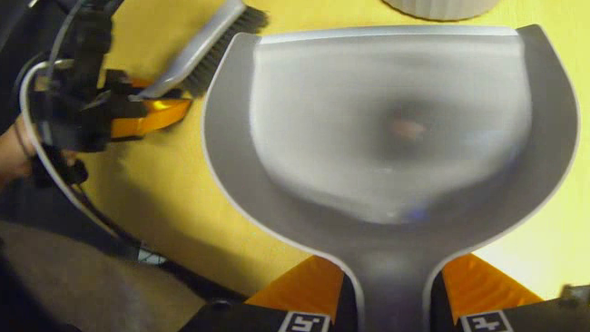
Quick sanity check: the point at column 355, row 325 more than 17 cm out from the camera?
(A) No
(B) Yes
(A)
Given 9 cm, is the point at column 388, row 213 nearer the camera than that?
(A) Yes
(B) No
(B)
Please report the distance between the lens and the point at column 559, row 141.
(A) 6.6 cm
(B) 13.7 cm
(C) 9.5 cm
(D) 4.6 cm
(C)
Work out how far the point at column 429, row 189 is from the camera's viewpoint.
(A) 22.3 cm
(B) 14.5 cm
(B)
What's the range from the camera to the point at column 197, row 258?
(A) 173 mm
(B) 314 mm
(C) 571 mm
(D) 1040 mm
(B)
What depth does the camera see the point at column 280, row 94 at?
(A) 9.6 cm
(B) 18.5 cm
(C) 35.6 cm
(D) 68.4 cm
(B)
